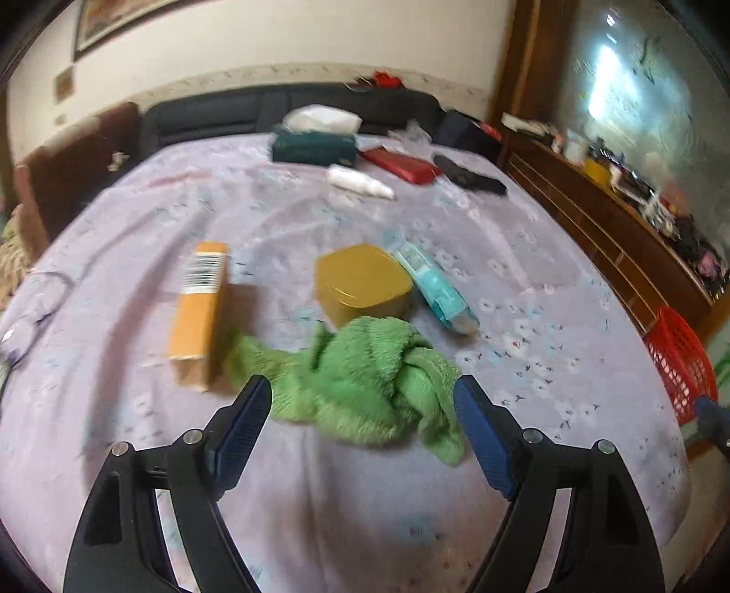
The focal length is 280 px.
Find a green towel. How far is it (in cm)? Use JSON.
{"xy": [373, 379], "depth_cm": 13.0}
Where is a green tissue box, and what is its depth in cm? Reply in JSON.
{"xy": [320, 149], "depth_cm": 40.1}
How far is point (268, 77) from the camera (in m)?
1.176
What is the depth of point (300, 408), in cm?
14.3
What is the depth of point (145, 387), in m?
0.147
